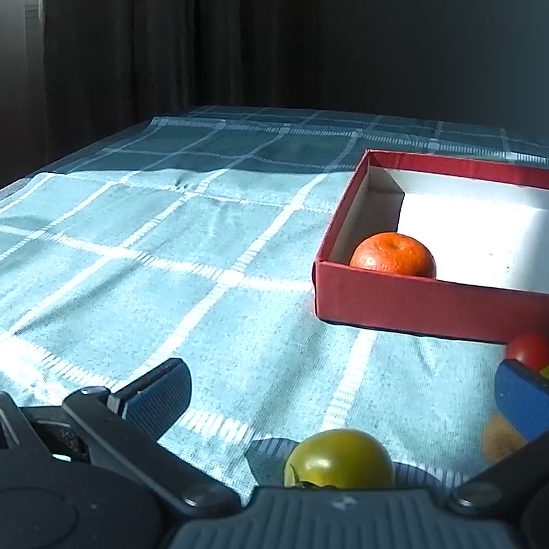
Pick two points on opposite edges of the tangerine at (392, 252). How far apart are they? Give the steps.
Real size ≈ 4.1 cm
Opposite edges: (354, 249), (433, 257)
Size in the image = √((433 - 354)² + (257 - 249)²) = 79 px
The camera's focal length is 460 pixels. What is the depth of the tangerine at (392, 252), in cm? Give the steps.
Depth = focal length × real size / size in the image = 460 × 4.1 / 79 = 23.9 cm
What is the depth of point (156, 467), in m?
0.067
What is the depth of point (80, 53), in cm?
75.1
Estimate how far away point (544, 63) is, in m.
1.043
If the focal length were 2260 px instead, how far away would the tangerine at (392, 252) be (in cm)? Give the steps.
Depth = focal length × real size / size in the image = 2260 × 4.1 / 79 = 117.3 cm
